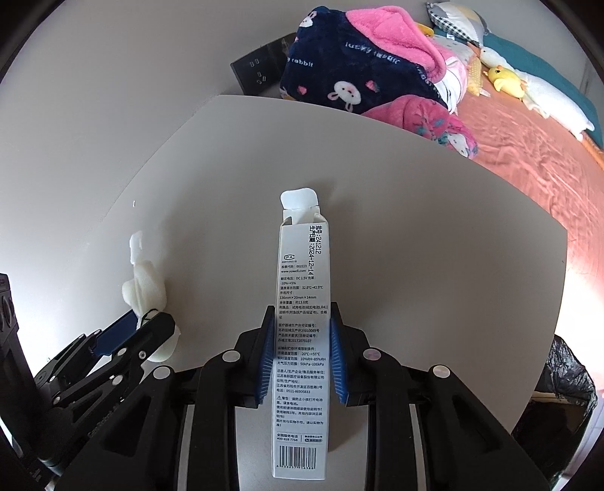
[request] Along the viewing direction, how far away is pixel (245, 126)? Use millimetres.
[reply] 233 mm
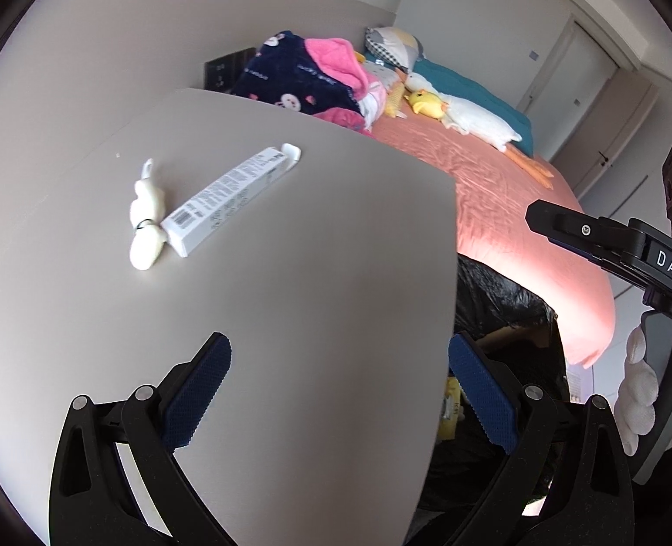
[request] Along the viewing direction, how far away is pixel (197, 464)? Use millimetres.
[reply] 126 mm
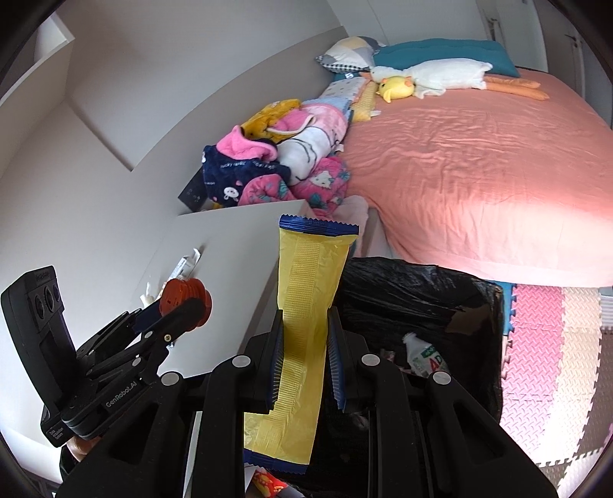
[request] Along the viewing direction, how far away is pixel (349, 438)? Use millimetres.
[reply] 382 mm
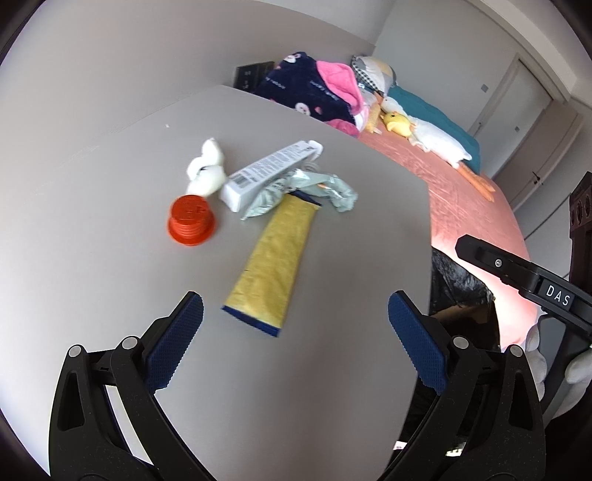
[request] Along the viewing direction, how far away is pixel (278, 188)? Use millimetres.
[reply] 206 mm
